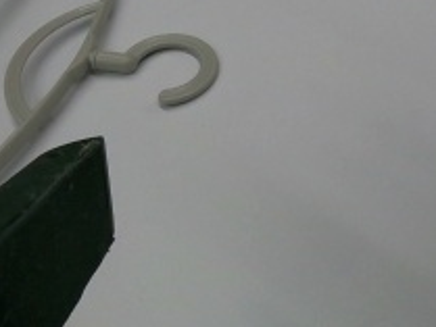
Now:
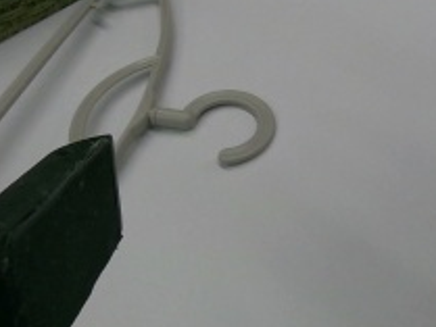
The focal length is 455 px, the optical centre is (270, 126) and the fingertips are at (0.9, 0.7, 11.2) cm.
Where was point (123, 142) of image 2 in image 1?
[61, 87]
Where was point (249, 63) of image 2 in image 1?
[196, 8]
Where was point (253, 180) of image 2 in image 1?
[196, 123]
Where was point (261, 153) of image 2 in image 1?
[204, 93]
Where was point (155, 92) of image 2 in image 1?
[96, 37]
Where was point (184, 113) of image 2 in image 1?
[125, 56]
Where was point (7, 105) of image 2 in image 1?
out of view
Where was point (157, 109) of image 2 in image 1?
[97, 52]
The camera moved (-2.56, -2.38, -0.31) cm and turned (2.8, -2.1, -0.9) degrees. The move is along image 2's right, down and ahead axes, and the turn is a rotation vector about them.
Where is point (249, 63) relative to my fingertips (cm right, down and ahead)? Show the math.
In image 1: (196, 8)
Lens distortion: small
With the camera's turn undone = (196, 8) rotated by (-2.8, 2.1, 0.9) degrees = (215, 31)
Shift in x = 215 - 249 = -34 px
Pixels from centre = 215 - 270 = -55 px
Depth = (focal length · move right - pixels from centre · move ahead) / shift = (455 · (-2.56) - (-55) · (-0.31)) / (-34) = (-1164.8 - 17.05) / (-34) = -1181.85 / (-34) = 34.8 cm
Right of the camera = (x - centre x) · depth / focal length = (249 - 270) · 34.8 / 455 = -1.6 cm
Down from the camera = (y - centre y) · depth / focal length = (63 - 126) · 34.8 / 455 = -4.8 cm
From the fingertips = (right, down, depth) - fingertips = (-1.6, -4.8, 34.8) - (0.9, 0.7, 11.2) = (-2.5, -5.5, 23.6) cm
If I closed now, would that point be between the fingertips? no
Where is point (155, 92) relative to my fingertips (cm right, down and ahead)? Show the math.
In image 1: (96, 37)
Lens distortion: small
With the camera's turn undone = (96, 37) rotated by (-2.8, 2.1, 0.9) degrees = (117, 58)
Shift in x = 117 - 155 = -38 px
Pixels from centre = 117 - 270 = -153 px
Depth = (focal length · move right - pixels from centre · move ahead) / shift = (455 · (-2.56) - (-153) · (-0.31)) / (-38) = (-1164.8 - 47.43) / (-38) = -1212.23 / (-38) = 31.9 cm
Right of the camera = (x - centre x) · depth / focal length = (155 - 270) · 31.9 / 455 = -8.1 cm
Down from the camera = (y - centre y) · depth / focal length = (92 - 126) · 31.9 / 455 = -2.4 cm
From the fingertips = (right, down, depth) - fingertips = (-8.1, -2.4, 31.9) - (0.9, 0.7, 11.2) = (-9.0, -3.1, 20.7) cm
If I closed now, would that point be between the fingertips? no
